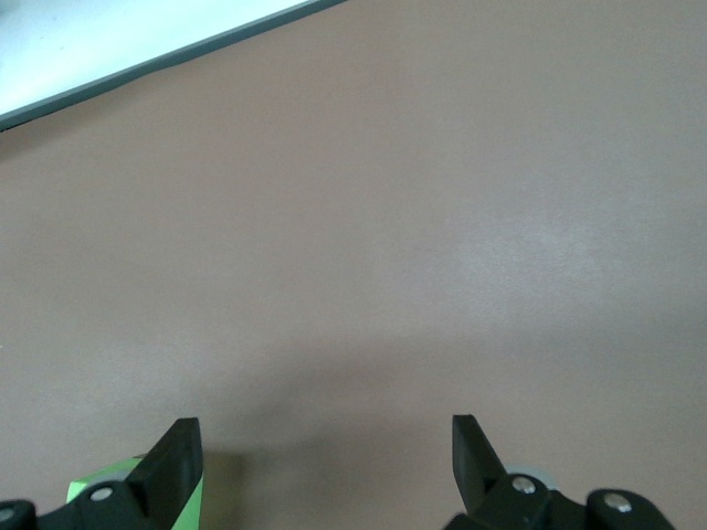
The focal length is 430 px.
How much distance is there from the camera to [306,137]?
336mm

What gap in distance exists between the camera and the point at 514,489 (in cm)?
10.3

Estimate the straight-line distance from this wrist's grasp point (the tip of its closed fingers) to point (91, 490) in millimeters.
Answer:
82

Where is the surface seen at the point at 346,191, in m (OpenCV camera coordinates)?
(-0.007, -0.057, 0.327)

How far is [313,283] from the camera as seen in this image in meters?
0.322

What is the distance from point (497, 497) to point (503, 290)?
0.217m

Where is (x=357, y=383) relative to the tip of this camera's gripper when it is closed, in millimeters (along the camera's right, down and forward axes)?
(12, 25, 145)

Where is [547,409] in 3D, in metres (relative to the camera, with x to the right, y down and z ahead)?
(0.130, 0.097, 0.289)

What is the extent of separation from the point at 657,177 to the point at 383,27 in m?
0.233

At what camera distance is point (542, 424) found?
0.288 m

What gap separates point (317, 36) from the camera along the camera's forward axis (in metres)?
0.346

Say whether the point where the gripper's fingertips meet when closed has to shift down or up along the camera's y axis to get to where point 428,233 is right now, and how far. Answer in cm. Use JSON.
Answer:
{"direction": "up", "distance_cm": 8.4}

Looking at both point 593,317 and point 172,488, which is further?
point 593,317

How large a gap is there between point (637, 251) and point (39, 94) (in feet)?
1.681

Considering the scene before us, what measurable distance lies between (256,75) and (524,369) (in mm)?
306

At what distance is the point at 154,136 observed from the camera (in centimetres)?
35.5

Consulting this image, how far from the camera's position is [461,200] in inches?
12.36

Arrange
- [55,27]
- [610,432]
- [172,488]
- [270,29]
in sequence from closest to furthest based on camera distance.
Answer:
1. [172,488]
2. [610,432]
3. [270,29]
4. [55,27]

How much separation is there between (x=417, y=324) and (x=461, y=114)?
0.161m

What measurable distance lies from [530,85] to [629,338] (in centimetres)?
19.4

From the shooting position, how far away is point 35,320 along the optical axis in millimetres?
350

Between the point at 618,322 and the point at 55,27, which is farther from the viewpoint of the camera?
the point at 55,27

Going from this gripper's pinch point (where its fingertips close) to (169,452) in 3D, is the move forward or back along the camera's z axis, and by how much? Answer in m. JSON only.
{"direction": "back", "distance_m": 0.040}

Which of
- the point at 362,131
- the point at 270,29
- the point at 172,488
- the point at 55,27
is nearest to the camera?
the point at 172,488

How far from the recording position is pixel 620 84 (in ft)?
1.011

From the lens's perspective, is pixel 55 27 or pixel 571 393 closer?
pixel 571 393

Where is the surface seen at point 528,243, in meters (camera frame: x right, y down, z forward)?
(0.123, -0.017, 0.304)
